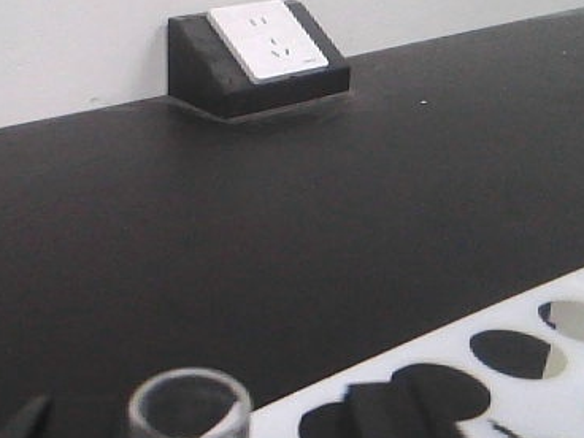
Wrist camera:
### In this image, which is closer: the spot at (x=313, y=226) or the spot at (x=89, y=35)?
The spot at (x=313, y=226) is nearer the lens.

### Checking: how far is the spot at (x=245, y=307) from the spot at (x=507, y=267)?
About 15.4 centimeters, straight-line.

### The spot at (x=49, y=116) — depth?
It's roughly 64.7 centimeters from the lens.

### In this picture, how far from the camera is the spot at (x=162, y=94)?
Approximately 71.4 centimeters.

